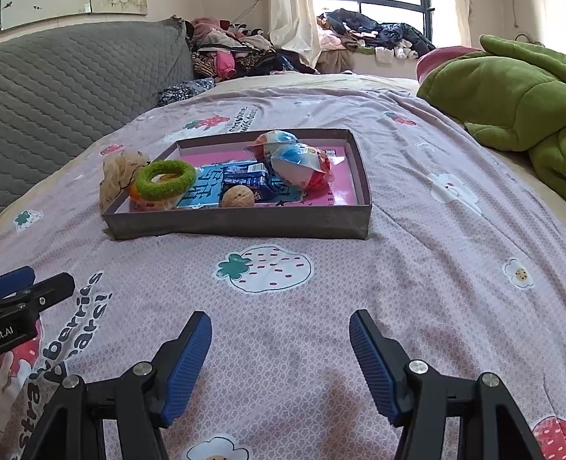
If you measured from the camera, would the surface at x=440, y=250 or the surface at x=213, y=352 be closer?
surface at x=213, y=352

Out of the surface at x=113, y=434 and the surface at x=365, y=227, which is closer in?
surface at x=113, y=434

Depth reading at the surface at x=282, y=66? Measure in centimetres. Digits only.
172.5

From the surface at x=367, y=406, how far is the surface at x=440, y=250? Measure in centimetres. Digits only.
14.9

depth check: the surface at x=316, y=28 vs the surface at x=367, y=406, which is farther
surface at x=316, y=28

